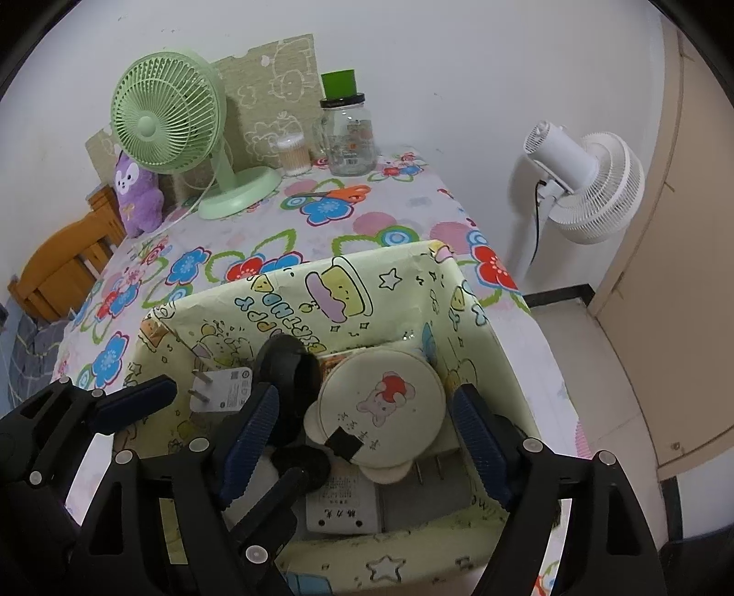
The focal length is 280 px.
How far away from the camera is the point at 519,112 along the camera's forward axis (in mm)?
456

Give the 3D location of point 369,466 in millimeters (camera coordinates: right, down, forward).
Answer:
(2, 80, 133)

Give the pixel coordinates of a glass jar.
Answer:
(349, 138)

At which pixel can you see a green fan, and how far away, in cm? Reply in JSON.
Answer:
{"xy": [170, 119], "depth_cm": 24.1}

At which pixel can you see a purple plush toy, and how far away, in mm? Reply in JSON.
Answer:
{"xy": [138, 195], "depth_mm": 406}

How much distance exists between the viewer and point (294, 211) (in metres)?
0.384

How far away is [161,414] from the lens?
0.429 ft

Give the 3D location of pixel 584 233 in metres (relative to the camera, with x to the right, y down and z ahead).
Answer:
(0.445, -0.164, 0.425)

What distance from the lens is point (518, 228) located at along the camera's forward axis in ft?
2.367

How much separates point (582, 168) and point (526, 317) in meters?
0.439

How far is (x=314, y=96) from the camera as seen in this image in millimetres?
425

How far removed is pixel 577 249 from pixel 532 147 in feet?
2.123

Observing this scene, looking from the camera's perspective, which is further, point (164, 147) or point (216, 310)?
point (164, 147)

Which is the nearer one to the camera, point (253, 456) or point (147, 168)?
point (253, 456)

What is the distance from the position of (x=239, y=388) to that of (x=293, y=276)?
0.071 m

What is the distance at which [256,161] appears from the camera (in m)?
0.512

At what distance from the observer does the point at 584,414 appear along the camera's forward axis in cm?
76.7

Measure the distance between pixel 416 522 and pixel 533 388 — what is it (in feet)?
0.430

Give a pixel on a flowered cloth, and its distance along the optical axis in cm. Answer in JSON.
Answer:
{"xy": [321, 239], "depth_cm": 32.9}

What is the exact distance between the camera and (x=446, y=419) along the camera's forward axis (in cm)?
14.6

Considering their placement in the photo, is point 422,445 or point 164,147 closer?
point 422,445
